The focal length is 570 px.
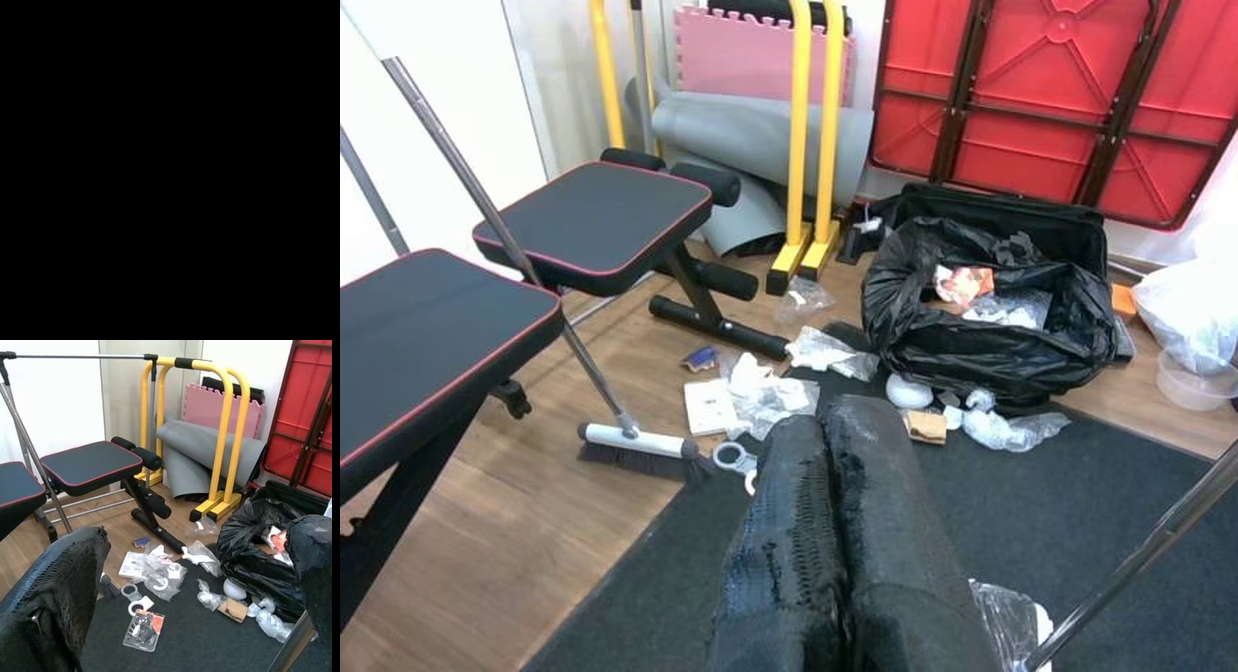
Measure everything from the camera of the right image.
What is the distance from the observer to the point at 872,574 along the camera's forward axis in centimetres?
6.6

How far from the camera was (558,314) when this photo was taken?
0.717 metres

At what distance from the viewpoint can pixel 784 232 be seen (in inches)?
63.26

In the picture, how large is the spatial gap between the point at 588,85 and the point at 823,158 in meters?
0.685

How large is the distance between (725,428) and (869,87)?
1.060 meters

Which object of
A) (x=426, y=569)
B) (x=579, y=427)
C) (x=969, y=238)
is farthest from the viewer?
(x=969, y=238)

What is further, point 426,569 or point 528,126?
point 528,126

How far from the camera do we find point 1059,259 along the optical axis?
1.293 m

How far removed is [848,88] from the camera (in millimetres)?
1606

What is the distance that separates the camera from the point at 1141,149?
1.371m

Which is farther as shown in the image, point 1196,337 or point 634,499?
point 1196,337

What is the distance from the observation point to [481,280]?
0.748 metres

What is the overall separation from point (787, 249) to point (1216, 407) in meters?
1.073

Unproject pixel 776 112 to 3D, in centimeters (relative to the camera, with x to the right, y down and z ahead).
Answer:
(-5.5, -58.8, 148.3)

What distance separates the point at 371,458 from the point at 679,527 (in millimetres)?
524

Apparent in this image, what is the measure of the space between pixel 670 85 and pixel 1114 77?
125.9 cm

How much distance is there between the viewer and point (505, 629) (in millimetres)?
838

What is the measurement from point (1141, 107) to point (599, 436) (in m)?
1.398

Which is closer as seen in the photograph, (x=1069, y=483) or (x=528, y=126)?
(x=1069, y=483)

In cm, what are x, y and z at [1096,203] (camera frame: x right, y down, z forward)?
(76.8, -34.3, 145.7)

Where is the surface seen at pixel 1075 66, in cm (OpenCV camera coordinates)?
(65.1, -63.7, 132.8)

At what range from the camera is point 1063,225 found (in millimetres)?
1270

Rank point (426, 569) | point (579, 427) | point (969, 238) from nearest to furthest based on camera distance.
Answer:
1. point (426, 569)
2. point (579, 427)
3. point (969, 238)
